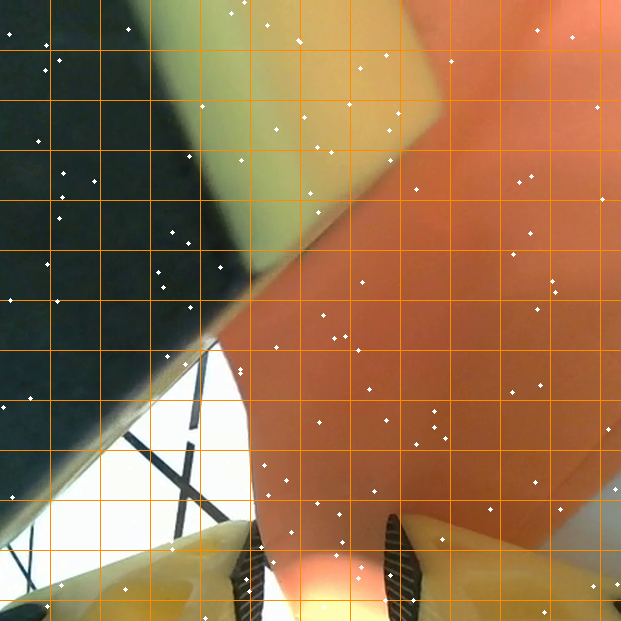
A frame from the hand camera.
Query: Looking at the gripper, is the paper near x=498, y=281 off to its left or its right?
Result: right
